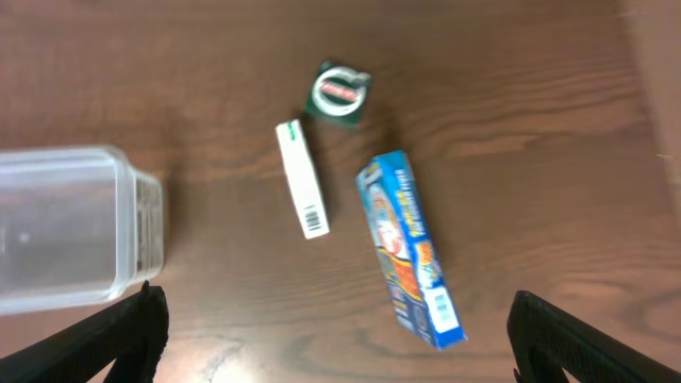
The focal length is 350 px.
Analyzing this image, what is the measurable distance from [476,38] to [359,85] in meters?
0.174

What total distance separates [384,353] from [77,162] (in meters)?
0.367

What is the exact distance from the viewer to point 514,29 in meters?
0.439

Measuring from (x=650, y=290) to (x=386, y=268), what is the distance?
0.318m

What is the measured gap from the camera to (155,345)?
9.0 centimetres

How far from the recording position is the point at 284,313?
380mm

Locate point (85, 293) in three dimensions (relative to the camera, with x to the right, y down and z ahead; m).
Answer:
(-0.218, 0.089, 0.295)

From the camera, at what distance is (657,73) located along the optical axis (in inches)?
16.89

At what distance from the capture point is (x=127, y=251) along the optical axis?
11.59 inches

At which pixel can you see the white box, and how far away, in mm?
(303, 192), 348 mm

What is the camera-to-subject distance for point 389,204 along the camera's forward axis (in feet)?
1.005

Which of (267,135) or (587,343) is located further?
(267,135)

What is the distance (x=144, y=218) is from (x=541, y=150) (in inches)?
17.76

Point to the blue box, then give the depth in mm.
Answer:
(410,247), 293 mm

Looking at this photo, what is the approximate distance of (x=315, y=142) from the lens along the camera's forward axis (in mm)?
407

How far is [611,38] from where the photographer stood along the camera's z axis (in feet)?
1.456

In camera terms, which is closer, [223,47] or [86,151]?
[86,151]

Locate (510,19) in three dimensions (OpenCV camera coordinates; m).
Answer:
(0.222, -0.219, 0.440)

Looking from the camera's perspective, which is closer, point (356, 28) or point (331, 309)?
point (331, 309)
